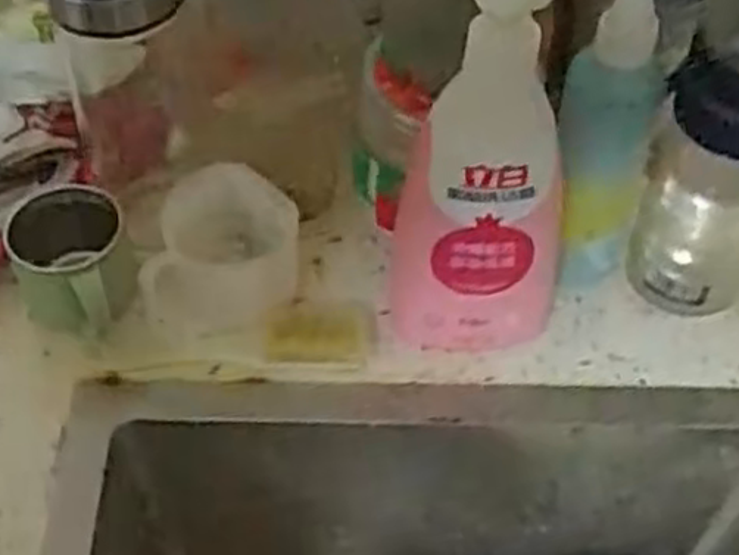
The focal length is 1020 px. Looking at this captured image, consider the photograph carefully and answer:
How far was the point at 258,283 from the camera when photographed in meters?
0.542

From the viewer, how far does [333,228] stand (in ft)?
2.050

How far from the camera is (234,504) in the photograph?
599mm

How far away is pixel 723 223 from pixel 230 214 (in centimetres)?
27.4

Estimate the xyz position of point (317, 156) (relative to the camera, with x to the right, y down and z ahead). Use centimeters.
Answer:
(-3.3, -7.6, 64.2)

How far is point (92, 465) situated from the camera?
516 mm

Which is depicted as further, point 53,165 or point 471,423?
point 53,165

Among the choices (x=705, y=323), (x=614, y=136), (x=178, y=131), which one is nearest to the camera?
(x=614, y=136)

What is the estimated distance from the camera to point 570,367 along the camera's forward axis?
1.843 ft

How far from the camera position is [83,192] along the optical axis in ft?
1.907

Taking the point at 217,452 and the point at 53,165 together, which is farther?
the point at 53,165

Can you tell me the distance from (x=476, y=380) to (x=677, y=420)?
0.104m

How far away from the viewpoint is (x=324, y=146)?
646 millimetres

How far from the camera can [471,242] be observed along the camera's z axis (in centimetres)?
49.8

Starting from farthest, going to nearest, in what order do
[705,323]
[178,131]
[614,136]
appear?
[178,131]
[705,323]
[614,136]

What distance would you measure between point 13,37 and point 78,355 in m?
0.209

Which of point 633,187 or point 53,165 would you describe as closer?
point 633,187

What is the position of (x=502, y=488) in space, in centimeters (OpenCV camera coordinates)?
(7.5, 12.0, 59.2)

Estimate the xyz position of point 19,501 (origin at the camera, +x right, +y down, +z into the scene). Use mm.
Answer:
(-177, 113, 503)

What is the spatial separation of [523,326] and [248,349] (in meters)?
0.149

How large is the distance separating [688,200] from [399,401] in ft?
0.629

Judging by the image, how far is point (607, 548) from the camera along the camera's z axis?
2.096 ft

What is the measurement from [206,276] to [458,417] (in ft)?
0.502
